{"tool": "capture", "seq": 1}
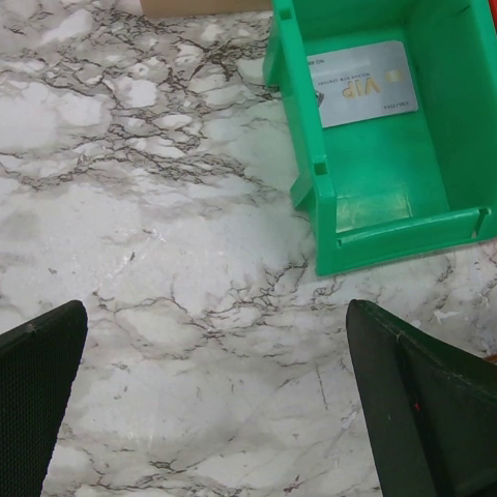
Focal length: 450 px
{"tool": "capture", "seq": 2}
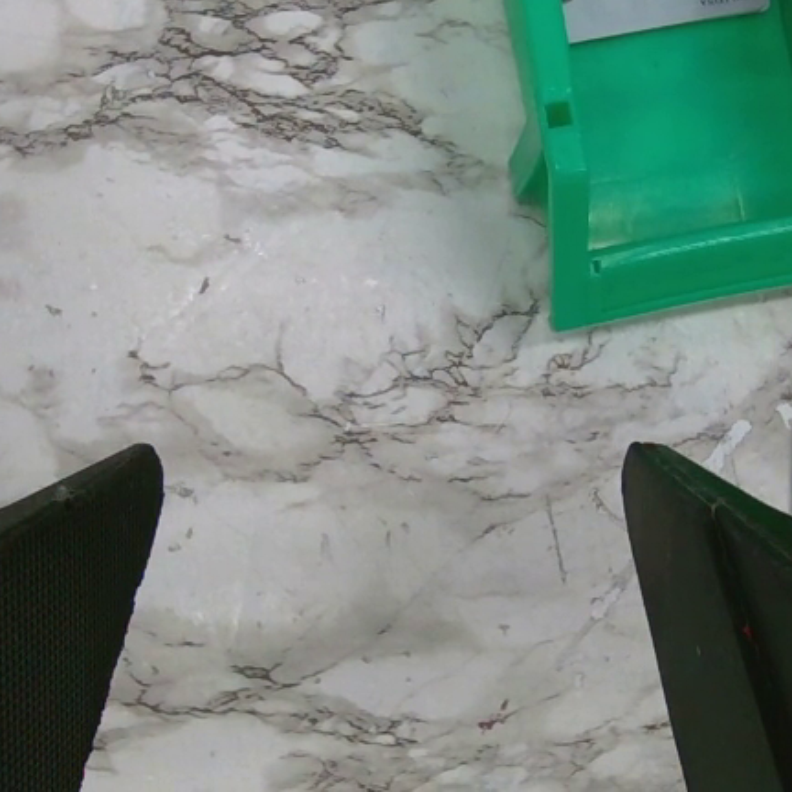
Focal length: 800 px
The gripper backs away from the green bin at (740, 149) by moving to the left.
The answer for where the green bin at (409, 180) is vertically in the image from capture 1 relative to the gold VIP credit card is down.
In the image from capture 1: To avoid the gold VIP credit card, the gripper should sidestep left.
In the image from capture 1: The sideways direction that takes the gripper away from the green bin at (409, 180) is left.
